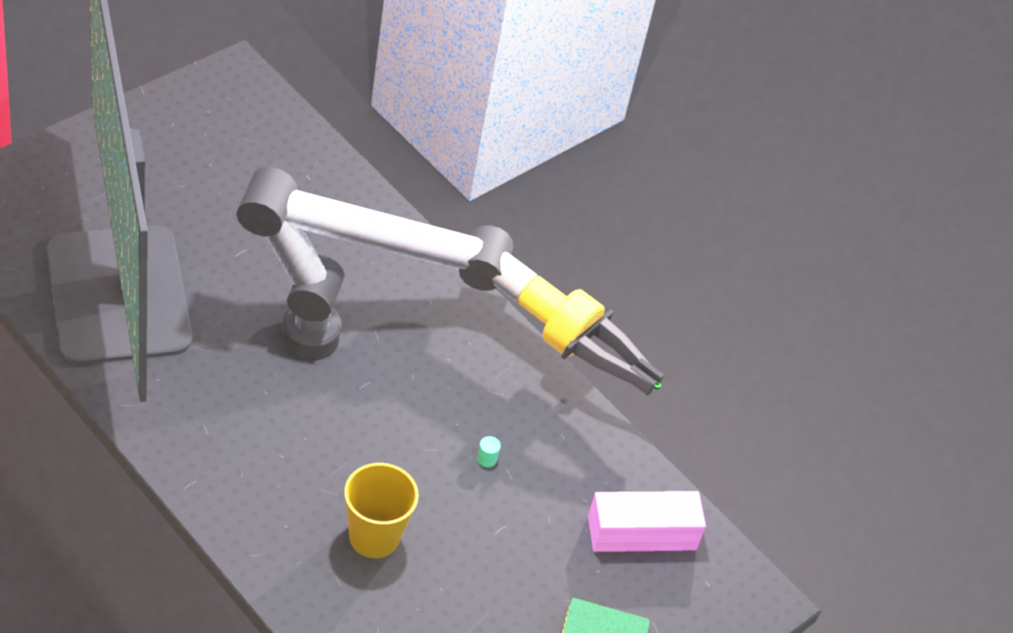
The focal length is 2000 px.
camera to the monitor near [93, 252] distance pls
[1] 12.19 meters
[2] 7.35 meters
[3] 4.43 meters
[4] 2.67 meters
4

From the camera's point of view, how much farther is the surface at [796, 348] than the cup near [379, 508]?
[1] 0.59 meters
[2] 1.12 meters
[3] 0.31 meters
2

Which is more close to camera, the surface at [772, 487] or the cylinder near [488, 452]?
[1] the surface at [772, 487]
[2] the cylinder near [488, 452]
2

Camera distance of the block near [646, 521]?
[1] 3.67 meters
[2] 2.46 meters
[3] 5.46 meters
[4] 8.12 meters
2

Compared with the surface at [729, 507], is the surface at [101, 305] closer to the camera?
[1] No
[2] Yes
2

Check whether the distance from the camera to the surface at [148, 289] exceeds 1 meter.
[1] No
[2] Yes
2

How long would a straight line from the block near [646, 521] to the cup near [379, 508] be?
[1] 0.59 meters
[2] 0.33 meters
[3] 0.18 meters
2

